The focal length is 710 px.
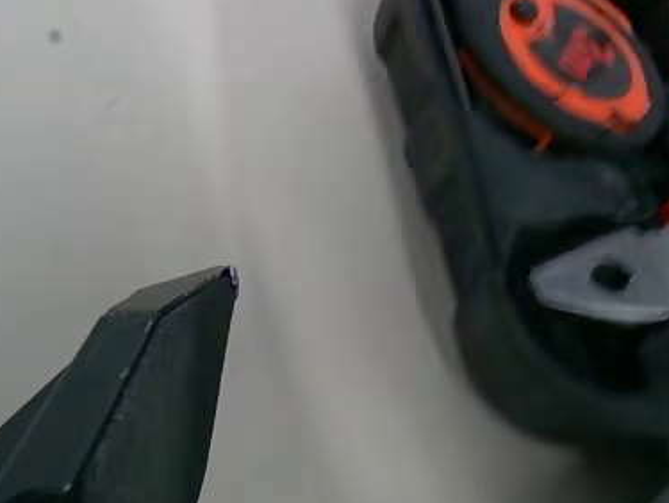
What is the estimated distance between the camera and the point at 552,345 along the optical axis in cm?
14.1

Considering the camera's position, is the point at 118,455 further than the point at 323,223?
No

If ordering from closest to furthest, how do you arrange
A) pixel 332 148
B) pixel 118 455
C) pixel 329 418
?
pixel 118 455 → pixel 329 418 → pixel 332 148

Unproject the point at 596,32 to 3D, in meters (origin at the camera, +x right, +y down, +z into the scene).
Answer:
(0.071, -0.060, 0.185)

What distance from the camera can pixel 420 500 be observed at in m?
0.14

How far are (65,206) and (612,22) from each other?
149 millimetres

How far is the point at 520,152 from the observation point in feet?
0.53

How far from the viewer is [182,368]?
82 millimetres

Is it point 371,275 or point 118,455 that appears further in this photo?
point 371,275

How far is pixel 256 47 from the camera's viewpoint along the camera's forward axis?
0.19 meters

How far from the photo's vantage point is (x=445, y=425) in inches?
5.93

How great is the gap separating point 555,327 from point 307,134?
7.8 centimetres

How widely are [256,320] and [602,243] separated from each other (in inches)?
3.06

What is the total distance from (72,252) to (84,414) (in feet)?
0.30

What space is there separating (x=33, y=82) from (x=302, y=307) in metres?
0.08

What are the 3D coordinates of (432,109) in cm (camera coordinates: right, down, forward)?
(2.3, -3.4, 16.6)

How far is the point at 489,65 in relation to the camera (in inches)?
6.66

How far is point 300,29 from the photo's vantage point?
0.20 m

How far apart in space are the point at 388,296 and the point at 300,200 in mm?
31

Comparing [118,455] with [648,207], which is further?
[648,207]

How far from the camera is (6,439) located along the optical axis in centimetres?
6.6

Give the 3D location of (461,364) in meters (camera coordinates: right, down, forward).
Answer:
(0.029, 0.026, 0.159)

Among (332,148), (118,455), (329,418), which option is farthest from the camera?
(332,148)
